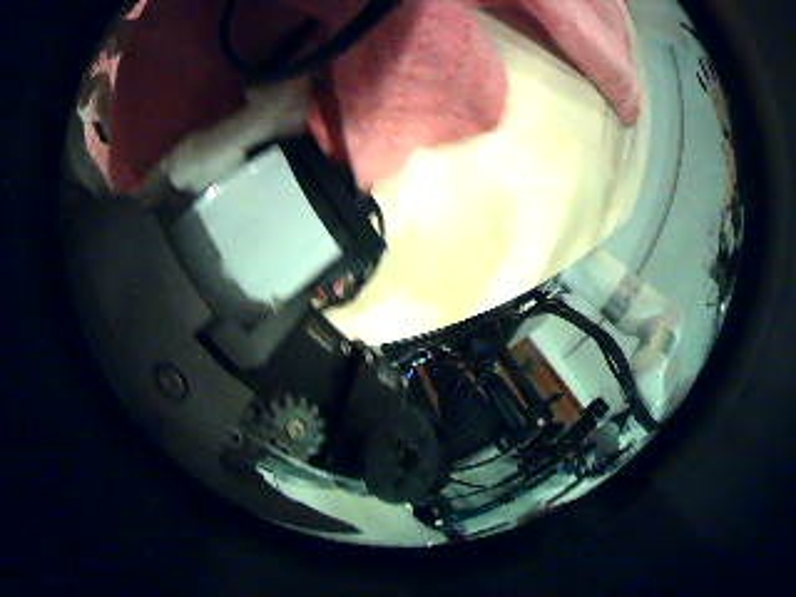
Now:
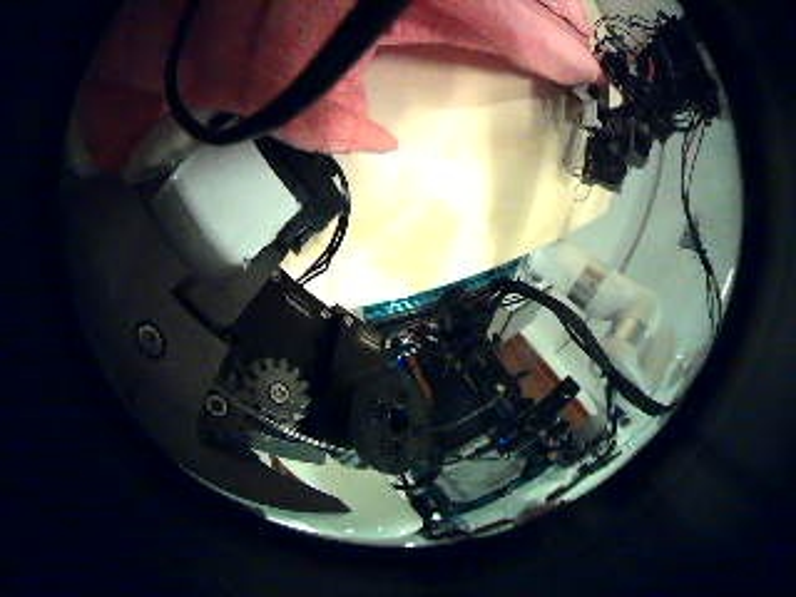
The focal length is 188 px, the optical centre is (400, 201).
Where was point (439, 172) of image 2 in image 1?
[507, 171]
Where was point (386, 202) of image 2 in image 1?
[435, 215]
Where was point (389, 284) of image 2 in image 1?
[421, 318]
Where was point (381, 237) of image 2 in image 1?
[421, 264]
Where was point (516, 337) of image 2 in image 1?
[524, 340]
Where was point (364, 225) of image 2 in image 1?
[399, 248]
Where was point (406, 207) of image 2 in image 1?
[461, 221]
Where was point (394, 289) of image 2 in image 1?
[426, 322]
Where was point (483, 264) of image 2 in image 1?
[527, 283]
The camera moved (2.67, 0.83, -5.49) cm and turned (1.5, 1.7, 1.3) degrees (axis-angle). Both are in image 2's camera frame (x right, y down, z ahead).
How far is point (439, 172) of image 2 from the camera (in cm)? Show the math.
In image 1: (507, 171)
Lens distortion: too large to triangulate
Estimated depth ≈ 15.7 cm
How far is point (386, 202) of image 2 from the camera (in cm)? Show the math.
In image 1: (435, 215)
Lens distortion: small
Without the rotation = (435, 215) rotated by (-1.5, -1.7, -1.3) degrees = (430, 219)
Parallax in x = 430 − 386 = 44 px
Pixels from centre = 430 − 400 = 30 px
Depth = (focal length × move right − pixels from centre × move ahead) / parallax = (188 × 2.67 − 30 × (-5.49)) / 44 = (501.96 − (-164.7)) / 44 = 666.66 / 44 = 15.2 cm
